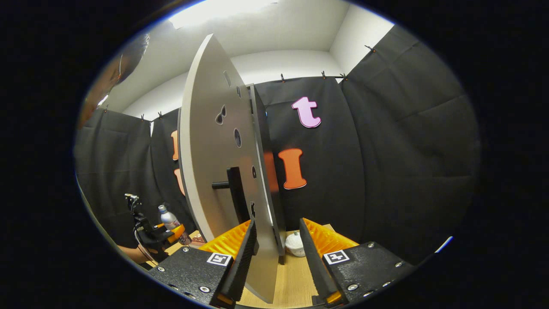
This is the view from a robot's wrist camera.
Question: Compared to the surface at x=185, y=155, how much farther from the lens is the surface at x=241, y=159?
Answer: 17.1cm.

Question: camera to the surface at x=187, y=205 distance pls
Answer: 75.4cm.

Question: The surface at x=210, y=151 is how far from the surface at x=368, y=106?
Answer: 104.3cm.

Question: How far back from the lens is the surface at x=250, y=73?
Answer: 112.2cm.

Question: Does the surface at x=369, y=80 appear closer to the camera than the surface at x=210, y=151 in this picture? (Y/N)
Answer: N.

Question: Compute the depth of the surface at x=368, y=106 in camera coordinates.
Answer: 76.0cm.

